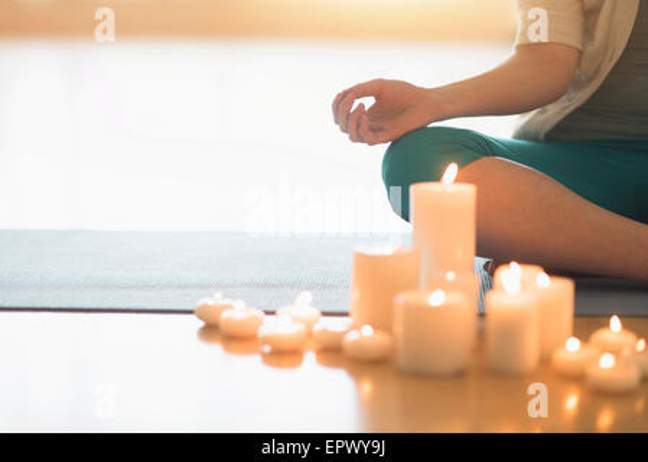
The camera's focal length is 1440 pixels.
Q: Need depth of the tall white pillar candle at pixel (443, 225) from the camera.
A: 1.50 metres
Q: How far does the short pillar candle at pixel (513, 328) extend at its longest?
A: 0.10 metres
Q: Can I get the width of the tall white pillar candle at pixel (443, 225)?
A: 0.06 metres
